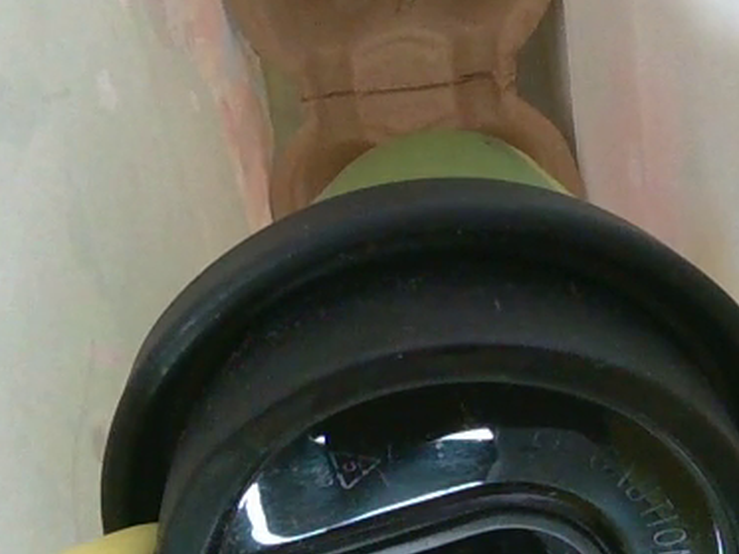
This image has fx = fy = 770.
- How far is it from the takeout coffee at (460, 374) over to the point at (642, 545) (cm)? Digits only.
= 2.9
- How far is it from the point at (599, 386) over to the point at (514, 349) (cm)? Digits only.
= 0.9
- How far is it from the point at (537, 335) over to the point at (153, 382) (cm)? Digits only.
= 4.4
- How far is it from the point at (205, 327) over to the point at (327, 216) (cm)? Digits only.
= 1.8
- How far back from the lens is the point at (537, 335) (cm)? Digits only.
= 7.1
